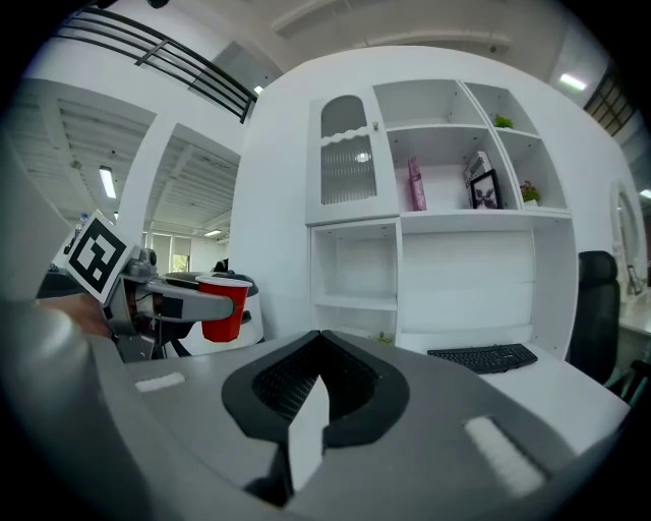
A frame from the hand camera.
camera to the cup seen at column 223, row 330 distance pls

156mm

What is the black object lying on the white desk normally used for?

It is a keyboard, used for typing on a computer.

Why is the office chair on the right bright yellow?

It isn't yellow; the chair is black.

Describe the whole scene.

A bright indoor space with white walls is seen through a wide-angle lens, with a white desk and shelving unit on the right. A keyboard lies on the desk, and the shelves hold a few items such as a framed picture and small green plants. On the left, a gripper with a black and white square marker is next to a red cup.

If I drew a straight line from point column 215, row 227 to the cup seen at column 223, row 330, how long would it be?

5284mm

